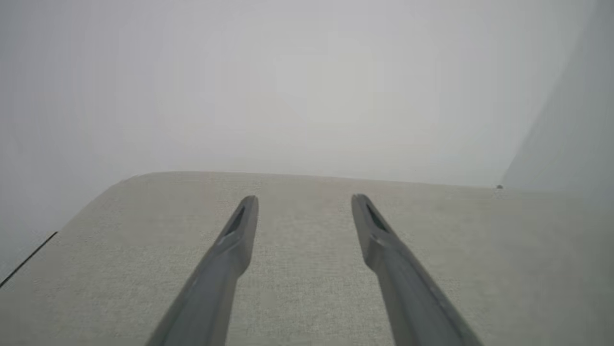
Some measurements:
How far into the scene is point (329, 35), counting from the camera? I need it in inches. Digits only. 18.3
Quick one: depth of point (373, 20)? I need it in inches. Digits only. 18.0
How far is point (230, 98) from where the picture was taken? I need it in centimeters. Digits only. 51.3
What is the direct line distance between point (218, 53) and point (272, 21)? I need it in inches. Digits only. 4.8
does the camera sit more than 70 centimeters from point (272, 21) No
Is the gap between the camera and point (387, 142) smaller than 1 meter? Yes
